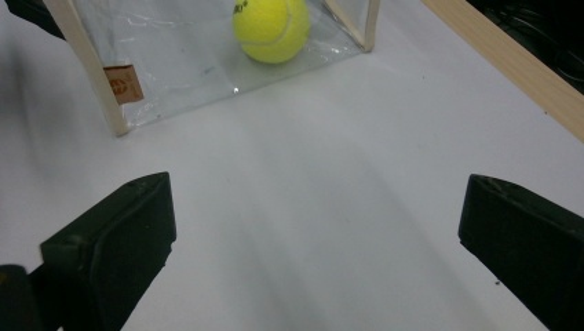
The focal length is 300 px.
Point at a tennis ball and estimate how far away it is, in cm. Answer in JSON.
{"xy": [270, 21], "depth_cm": 23.3}
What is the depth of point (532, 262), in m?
0.068
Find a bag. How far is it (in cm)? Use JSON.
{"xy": [167, 64], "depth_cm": 27.2}
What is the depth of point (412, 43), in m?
0.321
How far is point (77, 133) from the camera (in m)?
0.229
